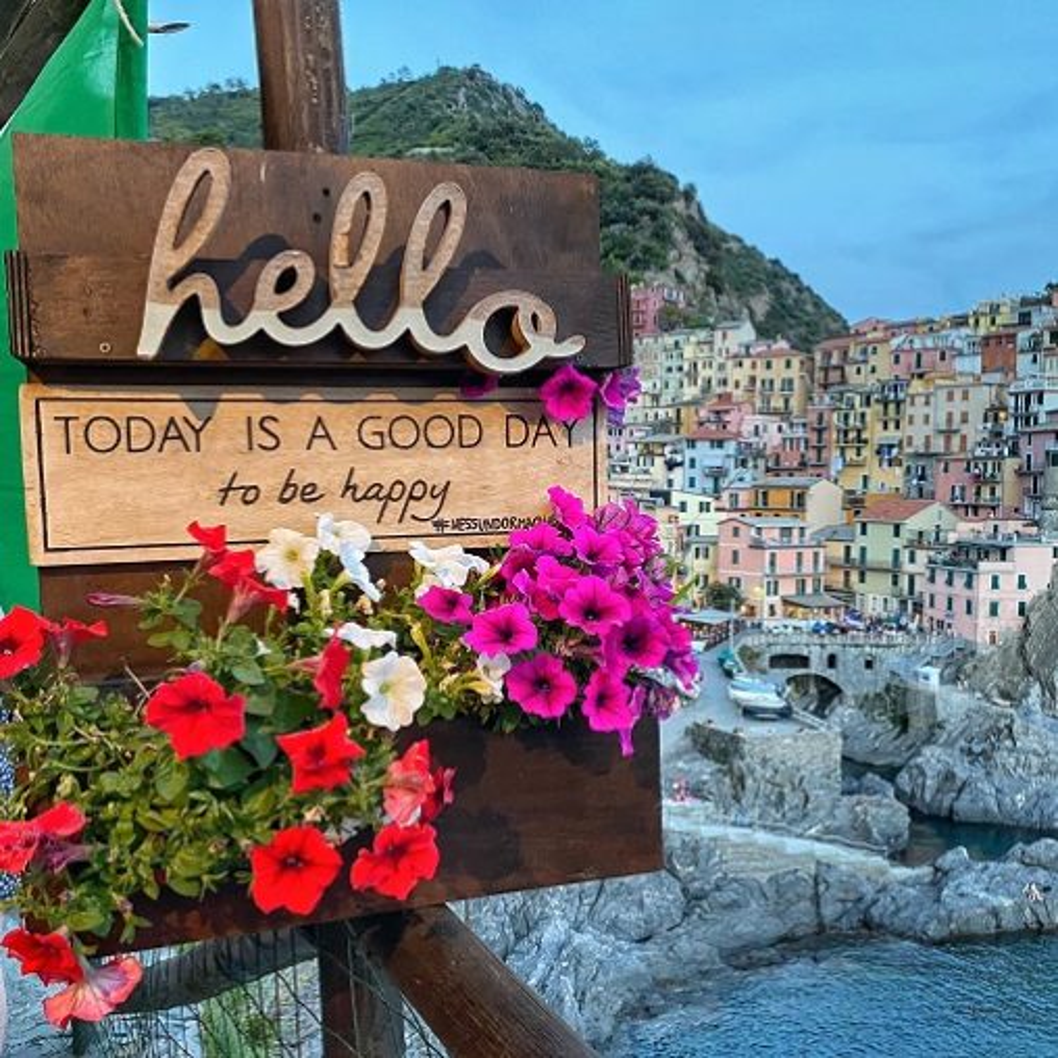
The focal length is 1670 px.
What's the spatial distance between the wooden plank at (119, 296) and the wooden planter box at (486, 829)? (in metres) 0.50 meters.
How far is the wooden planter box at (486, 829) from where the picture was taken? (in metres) 1.32 meters.
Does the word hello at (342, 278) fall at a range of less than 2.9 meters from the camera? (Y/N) Y.
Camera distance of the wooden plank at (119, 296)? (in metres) 1.25 meters.
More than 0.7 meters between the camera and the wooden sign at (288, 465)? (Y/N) Y.
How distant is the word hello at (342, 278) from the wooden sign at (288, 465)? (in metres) 0.16 meters.
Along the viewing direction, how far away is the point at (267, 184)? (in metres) 1.31 meters.
